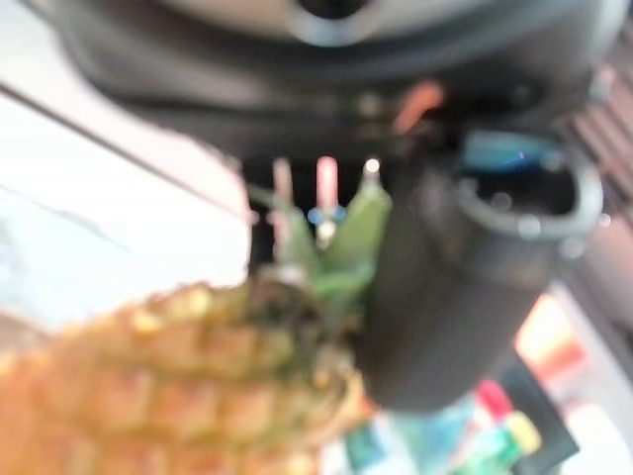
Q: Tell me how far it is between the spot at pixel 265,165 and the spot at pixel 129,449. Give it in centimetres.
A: approximately 8.8 centimetres
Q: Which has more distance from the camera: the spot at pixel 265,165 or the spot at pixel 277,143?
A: the spot at pixel 265,165
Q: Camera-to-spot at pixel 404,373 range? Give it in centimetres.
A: approximately 7.7 centimetres
